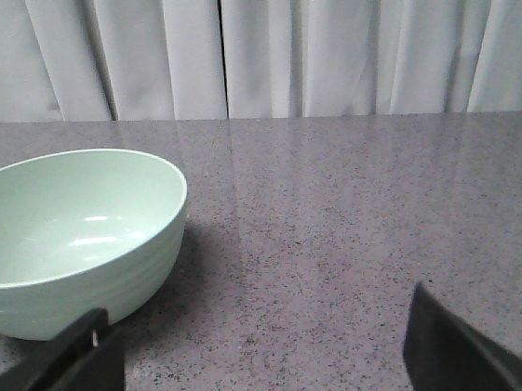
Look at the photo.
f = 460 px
The gripper tips — how far from the bowl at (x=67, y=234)? 14.8 in.
